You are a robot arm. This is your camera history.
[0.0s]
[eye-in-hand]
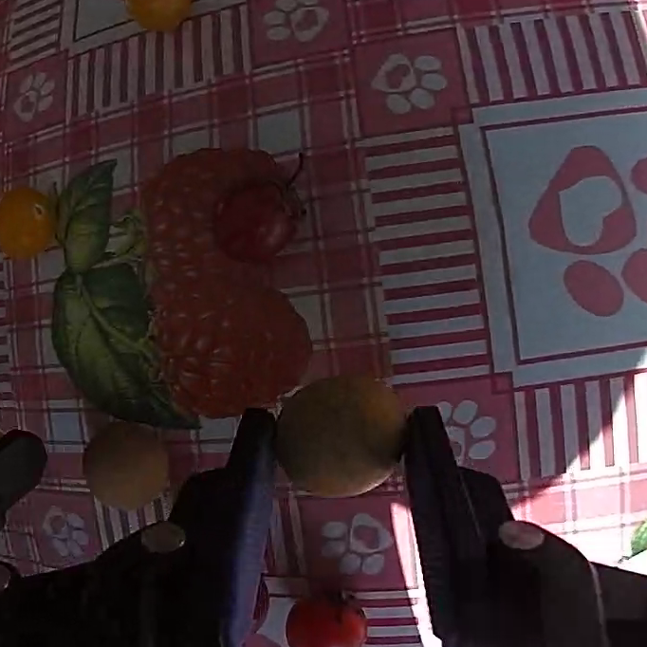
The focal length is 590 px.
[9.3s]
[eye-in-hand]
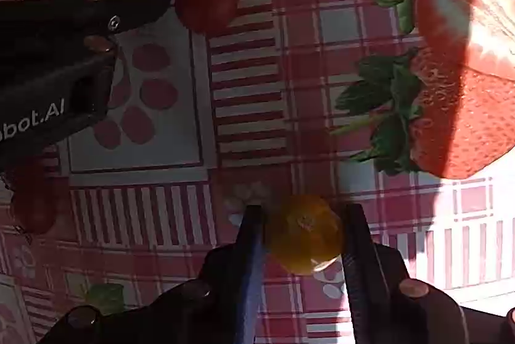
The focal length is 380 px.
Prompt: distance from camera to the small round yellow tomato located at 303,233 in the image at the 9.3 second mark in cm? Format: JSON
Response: {"value_cm": 10.6}

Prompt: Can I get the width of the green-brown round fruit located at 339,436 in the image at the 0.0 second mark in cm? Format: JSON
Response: {"value_cm": 2.5}

